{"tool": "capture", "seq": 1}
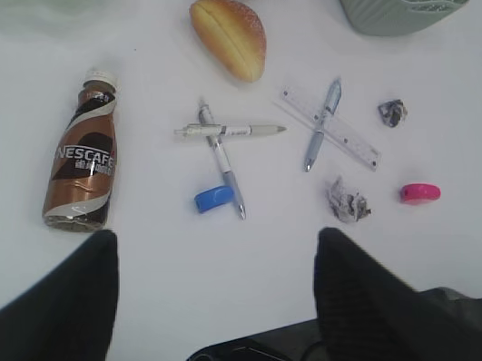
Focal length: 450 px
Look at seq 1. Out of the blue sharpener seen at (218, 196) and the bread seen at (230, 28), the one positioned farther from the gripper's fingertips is the bread.
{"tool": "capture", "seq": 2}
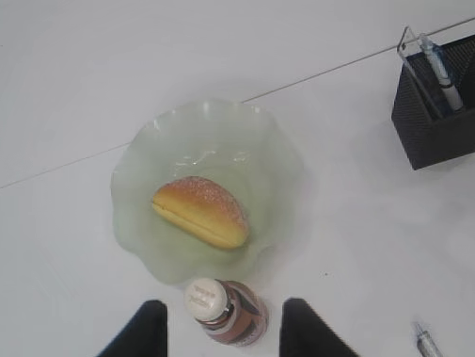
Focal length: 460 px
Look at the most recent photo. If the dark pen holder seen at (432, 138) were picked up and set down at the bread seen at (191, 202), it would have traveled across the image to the left.
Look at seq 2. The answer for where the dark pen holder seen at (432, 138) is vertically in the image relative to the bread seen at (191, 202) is up.
